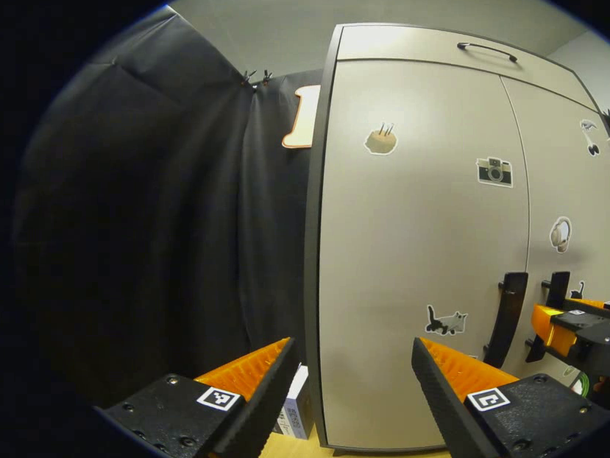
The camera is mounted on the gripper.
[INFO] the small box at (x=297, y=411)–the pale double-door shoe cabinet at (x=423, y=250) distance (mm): 481
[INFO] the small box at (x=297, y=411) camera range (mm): 373
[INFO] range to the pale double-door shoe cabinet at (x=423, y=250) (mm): 225
